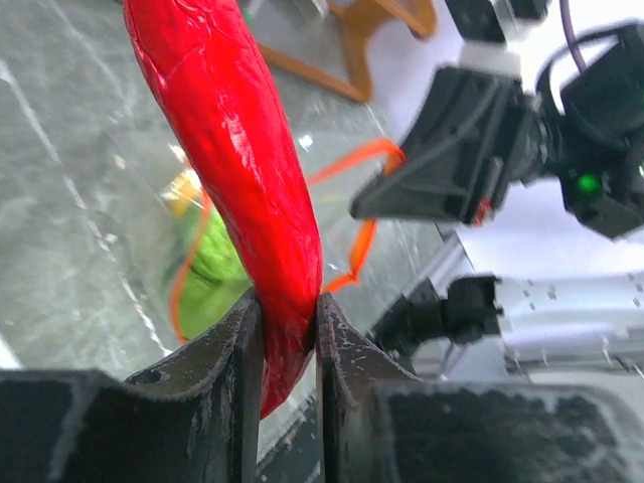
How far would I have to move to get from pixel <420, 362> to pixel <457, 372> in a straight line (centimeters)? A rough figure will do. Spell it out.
Twelve centimetres
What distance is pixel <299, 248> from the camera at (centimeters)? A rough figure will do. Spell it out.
Twelve centimetres
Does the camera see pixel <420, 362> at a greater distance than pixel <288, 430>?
Yes
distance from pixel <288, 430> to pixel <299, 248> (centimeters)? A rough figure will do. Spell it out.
Forty-one centimetres
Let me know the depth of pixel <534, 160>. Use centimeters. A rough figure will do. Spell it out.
Thirty-two centimetres
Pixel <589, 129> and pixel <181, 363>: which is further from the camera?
Pixel <589, 129>
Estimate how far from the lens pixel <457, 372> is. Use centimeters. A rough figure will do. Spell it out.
Seventy-five centimetres
